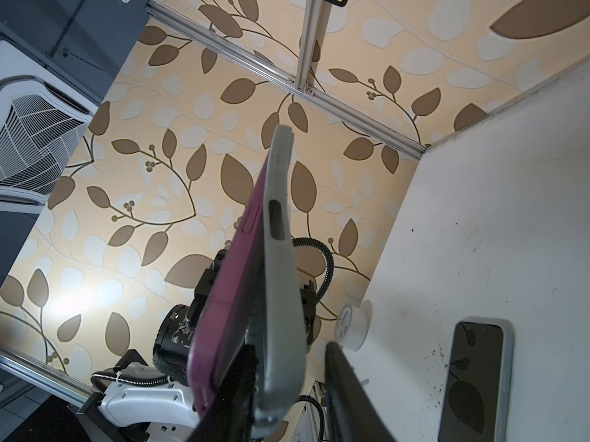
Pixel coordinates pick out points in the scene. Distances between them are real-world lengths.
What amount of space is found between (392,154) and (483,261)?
1.661 feet

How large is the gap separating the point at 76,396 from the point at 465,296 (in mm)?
967

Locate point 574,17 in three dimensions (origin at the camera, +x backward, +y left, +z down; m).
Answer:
(-0.343, -0.385, -0.264)

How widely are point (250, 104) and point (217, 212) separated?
33.7 cm

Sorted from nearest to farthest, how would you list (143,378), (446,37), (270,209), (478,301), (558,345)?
(270,209) < (558,345) < (143,378) < (478,301) < (446,37)

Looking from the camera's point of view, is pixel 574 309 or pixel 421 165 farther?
pixel 421 165

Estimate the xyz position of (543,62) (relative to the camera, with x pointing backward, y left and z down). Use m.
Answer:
(-0.412, -0.409, -0.246)

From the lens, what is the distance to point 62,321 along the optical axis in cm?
70.4

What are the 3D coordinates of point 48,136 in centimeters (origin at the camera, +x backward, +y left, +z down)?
(-175.6, 180.0, -57.9)

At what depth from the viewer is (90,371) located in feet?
2.30

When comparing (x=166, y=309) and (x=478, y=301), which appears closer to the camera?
(x=478, y=301)

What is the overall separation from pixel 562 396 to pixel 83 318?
3.230ft

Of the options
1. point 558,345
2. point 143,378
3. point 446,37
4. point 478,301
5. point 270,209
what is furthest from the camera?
point 446,37

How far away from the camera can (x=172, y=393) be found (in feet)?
0.98

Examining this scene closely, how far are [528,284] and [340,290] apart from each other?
50.7 cm

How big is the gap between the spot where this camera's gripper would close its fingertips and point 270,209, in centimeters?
5.4

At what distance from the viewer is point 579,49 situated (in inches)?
14.72

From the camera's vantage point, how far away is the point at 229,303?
7.2cm

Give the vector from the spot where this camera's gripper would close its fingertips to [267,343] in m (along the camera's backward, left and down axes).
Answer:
(0.027, 0.004, -0.017)

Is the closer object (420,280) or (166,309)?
(420,280)

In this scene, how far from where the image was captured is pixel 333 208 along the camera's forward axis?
78.4 centimetres

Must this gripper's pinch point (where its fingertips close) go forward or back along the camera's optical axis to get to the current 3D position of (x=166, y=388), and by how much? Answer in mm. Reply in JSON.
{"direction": "forward", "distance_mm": 213}

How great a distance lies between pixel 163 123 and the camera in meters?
0.75

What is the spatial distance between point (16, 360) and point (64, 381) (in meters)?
0.14

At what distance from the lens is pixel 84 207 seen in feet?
2.37

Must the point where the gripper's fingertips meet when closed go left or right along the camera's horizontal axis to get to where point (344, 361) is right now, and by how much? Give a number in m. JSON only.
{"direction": "right", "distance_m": 0.019}

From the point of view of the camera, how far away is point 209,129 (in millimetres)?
764
